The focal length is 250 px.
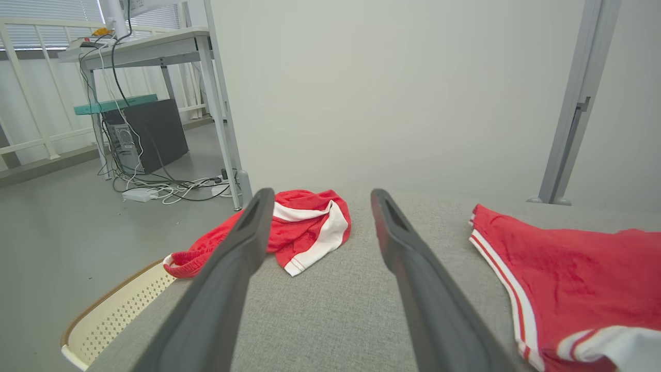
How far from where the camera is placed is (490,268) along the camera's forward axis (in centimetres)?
27.7

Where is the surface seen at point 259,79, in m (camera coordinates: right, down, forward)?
(-0.232, -0.327, 0.827)

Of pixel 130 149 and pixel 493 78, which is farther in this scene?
pixel 130 149

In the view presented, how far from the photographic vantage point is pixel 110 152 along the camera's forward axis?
168.7 centimetres

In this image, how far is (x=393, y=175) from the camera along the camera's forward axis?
2.602 feet

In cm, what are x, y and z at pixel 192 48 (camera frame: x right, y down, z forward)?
(-56.1, -53.2, 100.9)

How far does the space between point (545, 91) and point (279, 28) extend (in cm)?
71.4

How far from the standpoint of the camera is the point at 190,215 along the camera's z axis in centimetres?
121.1

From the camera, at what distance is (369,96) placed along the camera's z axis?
0.72m

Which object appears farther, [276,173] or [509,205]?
[276,173]

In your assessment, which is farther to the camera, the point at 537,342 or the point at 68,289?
the point at 68,289

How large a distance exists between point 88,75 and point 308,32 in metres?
1.52

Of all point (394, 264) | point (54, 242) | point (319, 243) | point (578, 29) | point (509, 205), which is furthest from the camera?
point (54, 242)

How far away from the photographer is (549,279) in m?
0.25

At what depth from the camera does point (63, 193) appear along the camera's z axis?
5.248 feet

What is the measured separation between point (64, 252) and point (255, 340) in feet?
4.34

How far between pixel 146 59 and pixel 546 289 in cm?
152.5

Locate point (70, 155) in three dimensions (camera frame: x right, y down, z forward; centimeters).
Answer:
(-224.1, -20.3, 207.8)

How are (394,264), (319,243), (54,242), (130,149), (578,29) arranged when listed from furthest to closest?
(130,149), (54,242), (578,29), (319,243), (394,264)

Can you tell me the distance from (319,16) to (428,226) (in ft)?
2.08

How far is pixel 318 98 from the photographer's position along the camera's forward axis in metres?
0.78

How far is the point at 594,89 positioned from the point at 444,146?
0.34 metres

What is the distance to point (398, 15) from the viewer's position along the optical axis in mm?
620
